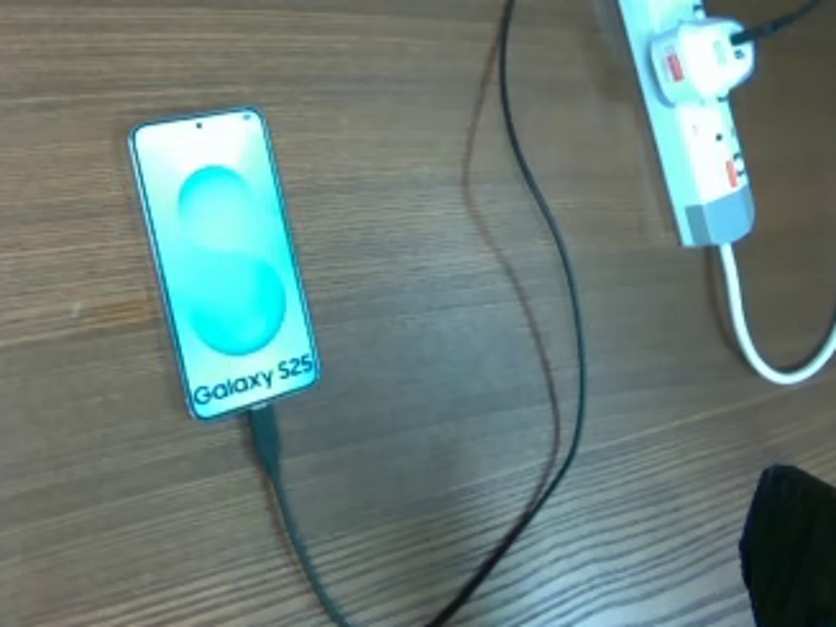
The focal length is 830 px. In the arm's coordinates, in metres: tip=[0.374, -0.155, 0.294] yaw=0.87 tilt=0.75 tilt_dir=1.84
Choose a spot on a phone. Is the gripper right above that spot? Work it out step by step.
Phone: at (203, 154)
Going straight down, the gripper lands at: (19, 375)
Gap right in the picture ≈ 0.079 m
Gap up in the picture ≈ 0.107 m
Picture right, in the arm's axes = (cos(yaw), sin(yaw)) = (cos(0.87), sin(0.87)) = (0.645, 0.764)
Picture up, in the arm's axes = (-sin(yaw), cos(yaw)) = (-0.764, 0.645)
Move = gap right * picture right + gap up * picture up = 0.079 * (0.645, 0.764) + 0.107 * (-0.764, 0.645) = (-0.031, 0.129) m
New position = tip + move = (0.374, -0.155) + (-0.031, 0.129) = (0.343, -0.026) m
Distance to move = sqrt((-0.031)^2 + 0.129^2) = 0.133 m
Lined up (within 0.02 m)? 0.133 >= 0.02, so no
